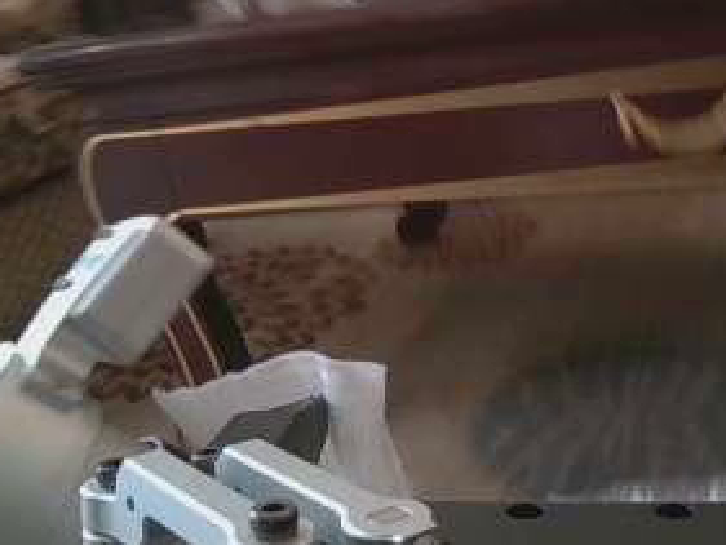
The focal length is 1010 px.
> Next: pixel (21, 148) or pixel (89, 316), which is closer to the camera?
pixel (89, 316)
> Which is more close to camera, pixel (14, 481) or pixel (448, 411)?
pixel (14, 481)
> Please tell me the depth of pixel (660, 386) as seen from the camera.
around 119.1 centimetres
> Which one is closer to the lens, pixel (626, 396) or pixel (63, 27), in this image?
pixel (626, 396)
> How much distance lies between pixel (448, 411) and pixel (89, 316), point to point?
around 97.2 centimetres
> how far away is pixel (21, 148) from pixel (626, 396)
around 97.4 centimetres
